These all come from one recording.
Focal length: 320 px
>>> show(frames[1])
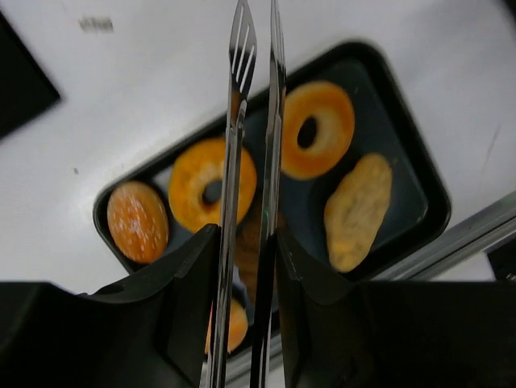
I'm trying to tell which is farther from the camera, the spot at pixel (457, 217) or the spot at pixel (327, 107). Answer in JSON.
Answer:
{"answer": "spot at pixel (457, 217)"}
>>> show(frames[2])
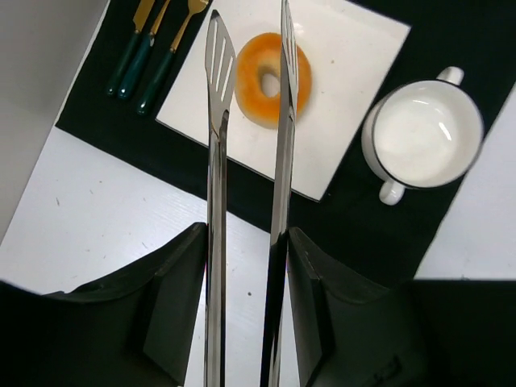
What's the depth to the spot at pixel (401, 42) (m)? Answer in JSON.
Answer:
{"answer_m": 0.336}
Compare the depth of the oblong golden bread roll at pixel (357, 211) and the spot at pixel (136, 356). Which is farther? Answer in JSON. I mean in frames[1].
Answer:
{"answer": "oblong golden bread roll at pixel (357, 211)"}
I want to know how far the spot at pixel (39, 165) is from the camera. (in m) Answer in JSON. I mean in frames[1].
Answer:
{"answer_m": 0.322}
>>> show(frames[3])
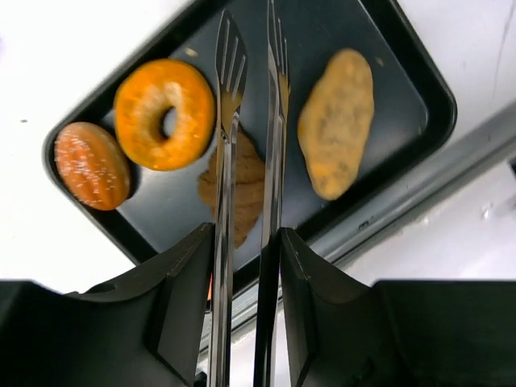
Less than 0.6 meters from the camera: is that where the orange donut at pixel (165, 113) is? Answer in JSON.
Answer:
{"answer": true}
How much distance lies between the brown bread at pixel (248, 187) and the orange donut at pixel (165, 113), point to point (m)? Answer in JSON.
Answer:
{"answer_m": 0.110}
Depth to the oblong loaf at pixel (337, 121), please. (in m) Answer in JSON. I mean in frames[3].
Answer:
{"answer_m": 0.273}
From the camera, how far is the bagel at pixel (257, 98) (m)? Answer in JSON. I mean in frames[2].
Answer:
{"answer_m": 0.323}
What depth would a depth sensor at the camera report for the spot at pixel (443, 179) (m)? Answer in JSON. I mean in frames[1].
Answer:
{"answer_m": 0.371}
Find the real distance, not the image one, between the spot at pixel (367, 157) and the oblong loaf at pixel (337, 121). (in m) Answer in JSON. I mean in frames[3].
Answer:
{"answer_m": 0.069}
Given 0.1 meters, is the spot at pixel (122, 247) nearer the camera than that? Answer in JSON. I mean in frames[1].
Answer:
{"answer": false}
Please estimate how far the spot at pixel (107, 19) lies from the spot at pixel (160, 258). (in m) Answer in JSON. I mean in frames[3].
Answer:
{"answer_m": 0.275}
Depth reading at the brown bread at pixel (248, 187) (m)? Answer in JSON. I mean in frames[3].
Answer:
{"answer_m": 0.276}
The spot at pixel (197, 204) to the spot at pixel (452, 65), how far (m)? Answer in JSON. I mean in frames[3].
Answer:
{"answer_m": 0.284}
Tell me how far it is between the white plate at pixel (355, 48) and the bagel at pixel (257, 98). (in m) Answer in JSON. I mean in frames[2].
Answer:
{"answer_m": 0.125}
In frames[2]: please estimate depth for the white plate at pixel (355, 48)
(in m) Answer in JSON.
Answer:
{"answer_m": 0.343}
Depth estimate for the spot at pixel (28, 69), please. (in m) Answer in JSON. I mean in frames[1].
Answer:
{"answer_m": 0.296}
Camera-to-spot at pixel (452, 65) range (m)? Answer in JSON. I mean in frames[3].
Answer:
{"answer_m": 0.300}
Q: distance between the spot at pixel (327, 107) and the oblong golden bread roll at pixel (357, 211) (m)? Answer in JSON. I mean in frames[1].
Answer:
{"answer_m": 0.110}
